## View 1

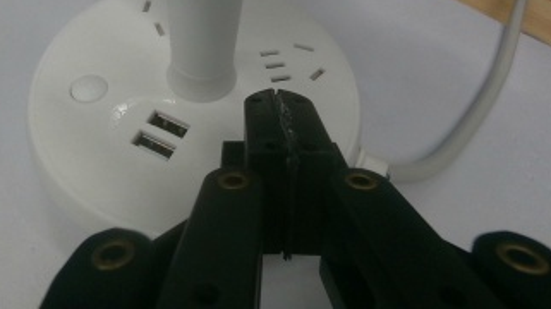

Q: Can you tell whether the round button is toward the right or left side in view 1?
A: Left.
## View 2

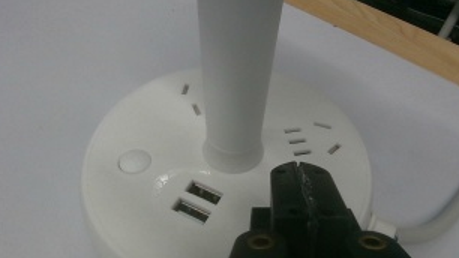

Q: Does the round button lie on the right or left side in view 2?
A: Left.
